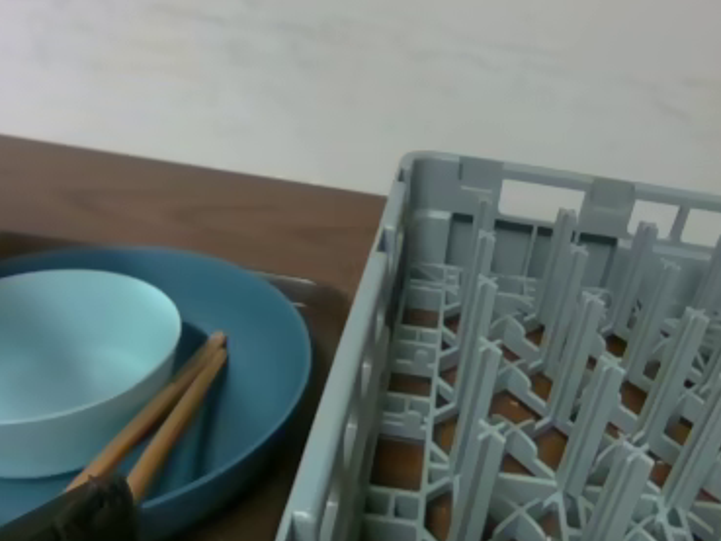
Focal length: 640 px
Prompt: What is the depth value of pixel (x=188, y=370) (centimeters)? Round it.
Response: 33 cm.

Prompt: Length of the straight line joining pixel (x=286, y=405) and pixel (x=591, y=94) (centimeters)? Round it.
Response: 41 cm.

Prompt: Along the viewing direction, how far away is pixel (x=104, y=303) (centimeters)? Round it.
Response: 36 cm.

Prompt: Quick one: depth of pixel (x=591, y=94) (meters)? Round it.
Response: 0.55 m.

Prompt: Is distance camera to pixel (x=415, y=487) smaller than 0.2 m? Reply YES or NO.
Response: NO.

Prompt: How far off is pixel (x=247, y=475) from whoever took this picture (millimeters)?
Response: 269 mm.

